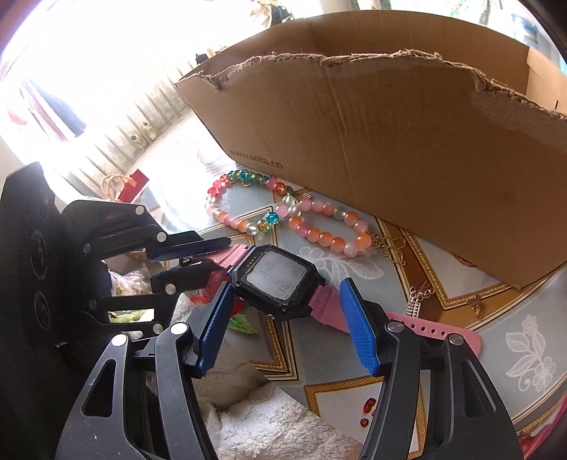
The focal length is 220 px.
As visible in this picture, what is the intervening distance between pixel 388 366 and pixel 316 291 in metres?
0.090

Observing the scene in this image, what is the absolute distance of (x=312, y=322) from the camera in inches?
6.12

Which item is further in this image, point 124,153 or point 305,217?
point 124,153

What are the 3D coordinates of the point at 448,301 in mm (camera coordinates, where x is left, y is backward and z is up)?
(-118, -125, -51)

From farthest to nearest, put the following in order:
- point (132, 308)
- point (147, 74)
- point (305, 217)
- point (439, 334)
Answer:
point (147, 74), point (305, 217), point (132, 308), point (439, 334)

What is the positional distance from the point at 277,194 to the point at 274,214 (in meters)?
0.029

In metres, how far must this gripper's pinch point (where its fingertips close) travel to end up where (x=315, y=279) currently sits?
0.025

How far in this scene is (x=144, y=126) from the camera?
1.843m

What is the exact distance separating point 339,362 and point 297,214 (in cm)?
13.3

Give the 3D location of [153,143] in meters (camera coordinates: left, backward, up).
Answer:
(1.507, -1.921, 0.990)

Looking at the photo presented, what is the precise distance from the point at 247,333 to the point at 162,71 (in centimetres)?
272.7

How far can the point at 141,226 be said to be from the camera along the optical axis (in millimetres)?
161

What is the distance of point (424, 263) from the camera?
14.6cm

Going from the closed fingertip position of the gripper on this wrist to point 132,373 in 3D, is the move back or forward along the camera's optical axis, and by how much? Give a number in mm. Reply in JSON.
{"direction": "back", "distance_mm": 70}

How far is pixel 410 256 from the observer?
0.153 metres

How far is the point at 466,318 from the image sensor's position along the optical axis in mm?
112

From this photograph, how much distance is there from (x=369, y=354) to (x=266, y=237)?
0.153 metres

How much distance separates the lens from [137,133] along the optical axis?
1.837 m

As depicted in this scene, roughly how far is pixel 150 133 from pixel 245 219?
8.429ft

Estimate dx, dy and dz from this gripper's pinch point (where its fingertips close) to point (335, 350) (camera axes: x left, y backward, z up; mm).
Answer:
(-32, -10, -49)

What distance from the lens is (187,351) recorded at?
7.4cm

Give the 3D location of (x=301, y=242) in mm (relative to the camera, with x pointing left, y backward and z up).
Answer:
(-11, -193, -9)

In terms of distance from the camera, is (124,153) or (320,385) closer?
(320,385)

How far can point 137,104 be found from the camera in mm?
1645

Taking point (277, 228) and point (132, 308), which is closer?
point (132, 308)

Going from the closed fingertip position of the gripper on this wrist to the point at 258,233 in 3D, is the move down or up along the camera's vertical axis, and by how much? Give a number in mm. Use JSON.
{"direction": "up", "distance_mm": 36}

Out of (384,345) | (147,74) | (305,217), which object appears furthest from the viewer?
(147,74)
